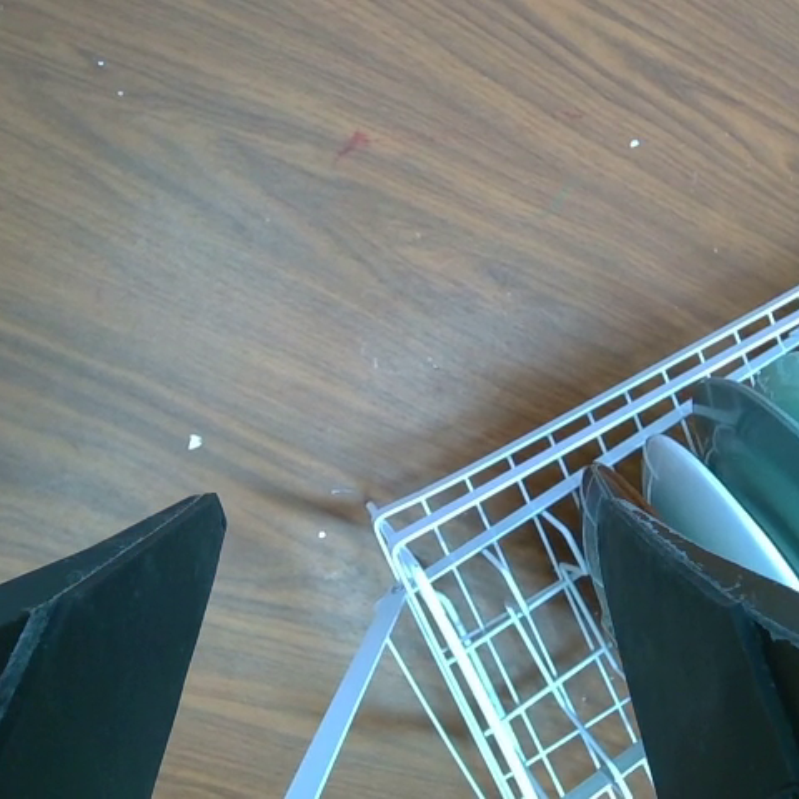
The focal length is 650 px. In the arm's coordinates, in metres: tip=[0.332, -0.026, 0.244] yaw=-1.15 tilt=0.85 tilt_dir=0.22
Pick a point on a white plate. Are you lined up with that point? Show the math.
White plate: pixel (689, 498)
Where the gripper would land, going straight down: (331, 441)
Offset right in the picture ≈ 0.142 m
Offset up in the picture ≈ -0.018 m
Picture right, in the arm's axes = (cos(yaw), sin(yaw)) = (cos(-1.15), sin(-1.15)) = (0.408, -0.913)
Picture up, in the arm's axes = (-sin(yaw), cos(yaw)) = (0.913, 0.408)
Move = offset right × picture right + offset up × picture up = 0.142 × (0.408, -0.913) + (-0.018) × (0.913, 0.408) = (0.042, -0.137) m
Target = tip + move = (0.332, -0.026) + (0.042, -0.137) = (0.374, -0.163) m
Length of the move = √(0.042² + (-0.137)²) = 0.143 m
Lined up (within 0.02 m)? 0.143 ≥ 0.02, so no
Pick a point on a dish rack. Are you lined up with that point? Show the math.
Dish rack: pixel (505, 656)
Where the gripper would land, going straight down: (331, 441)
Offset right in the picture ≈ 0.108 m
Offset up in the picture ≈ -0.136 m
Picture right, in the arm's axes = (cos(yaw), sin(yaw)) = (cos(-1.15), sin(-1.15)) = (0.408, -0.913)
Picture up, in the arm's axes = (-sin(yaw), cos(yaw)) = (0.913, 0.408)
Move = offset right × picture right + offset up × picture up = 0.108 × (0.408, -0.913) + (-0.136) × (0.913, 0.408) = (-0.080, -0.154) m
Target = tip + move = (0.332, -0.026) + (-0.080, -0.154) = (0.252, -0.180) m
Length of the move = √((-0.080)² + (-0.154)²) = 0.174 m
Lined up (within 0.02 m)? 0.174 ≥ 0.02, so no
